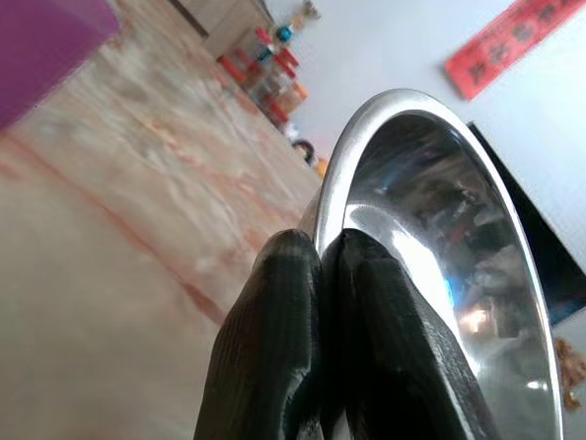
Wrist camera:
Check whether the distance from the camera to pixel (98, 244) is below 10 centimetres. nope
